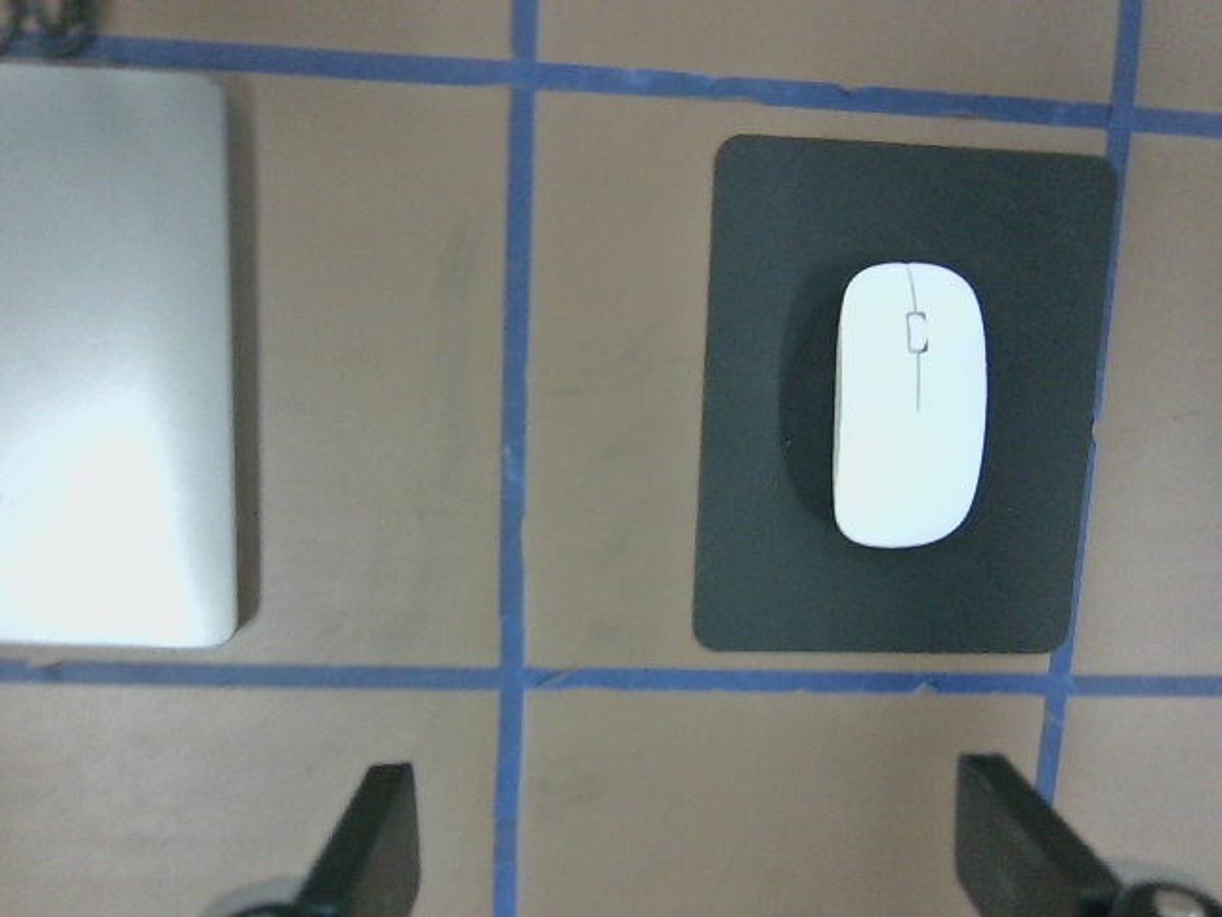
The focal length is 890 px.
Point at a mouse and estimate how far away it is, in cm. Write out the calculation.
Pixel: (911, 402)
Edge pixels: (906, 546), (915, 263)
Span in the image = √((915 - 906)² + (546 - 263)²) = 283 px
Real span ≈ 11.0 cm
Distance from the camera = focal length × real span / span in the image = 890 × 11.0 / 283 = 34.6 cm
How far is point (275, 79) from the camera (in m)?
0.324
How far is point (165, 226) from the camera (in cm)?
32.1
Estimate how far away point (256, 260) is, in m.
0.332
